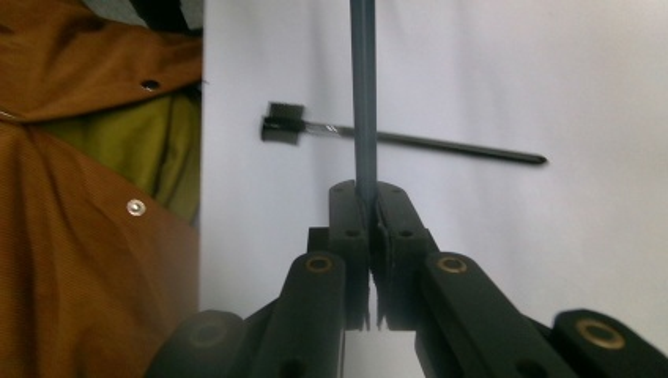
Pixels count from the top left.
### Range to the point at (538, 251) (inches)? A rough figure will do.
7 in

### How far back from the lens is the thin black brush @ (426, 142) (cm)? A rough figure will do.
19 cm

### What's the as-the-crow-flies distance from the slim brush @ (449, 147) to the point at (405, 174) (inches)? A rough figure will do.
1 in

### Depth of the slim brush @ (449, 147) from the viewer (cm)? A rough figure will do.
19 cm

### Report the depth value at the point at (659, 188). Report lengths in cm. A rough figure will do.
17 cm

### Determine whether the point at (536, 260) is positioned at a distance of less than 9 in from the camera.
yes

